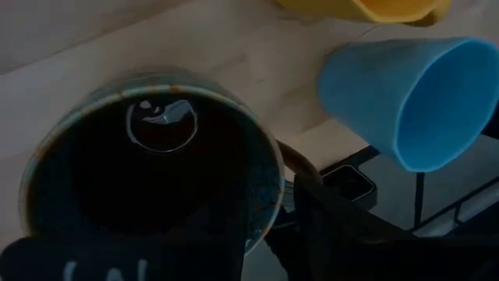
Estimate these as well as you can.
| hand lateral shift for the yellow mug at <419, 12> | right: 7.3 cm |
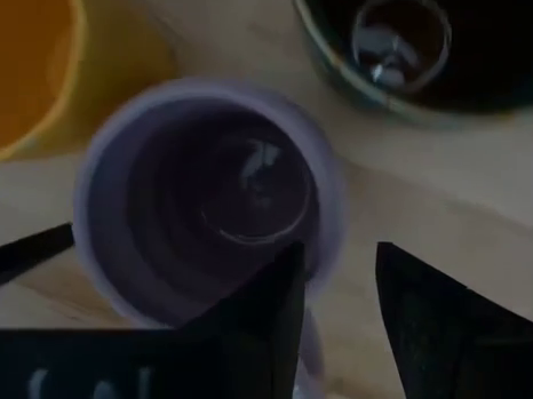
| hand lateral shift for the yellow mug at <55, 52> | left: 14.9 cm |
